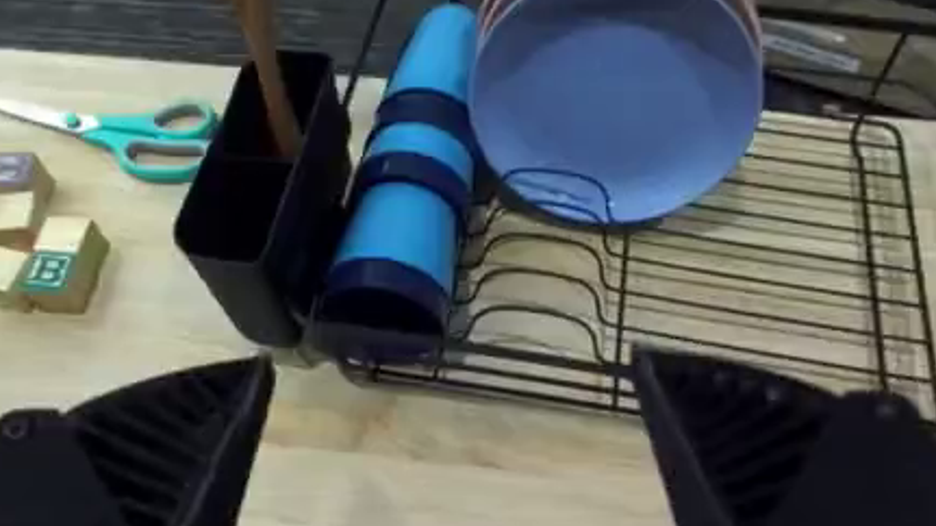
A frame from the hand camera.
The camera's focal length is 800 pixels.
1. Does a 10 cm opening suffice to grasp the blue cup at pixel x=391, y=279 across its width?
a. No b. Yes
b
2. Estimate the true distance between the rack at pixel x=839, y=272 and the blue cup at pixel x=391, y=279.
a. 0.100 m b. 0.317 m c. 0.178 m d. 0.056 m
b
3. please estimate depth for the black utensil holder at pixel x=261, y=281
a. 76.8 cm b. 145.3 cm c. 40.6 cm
c
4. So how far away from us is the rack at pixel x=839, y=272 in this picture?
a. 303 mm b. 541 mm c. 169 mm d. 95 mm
b
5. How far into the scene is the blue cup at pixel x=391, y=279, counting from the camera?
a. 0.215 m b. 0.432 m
b
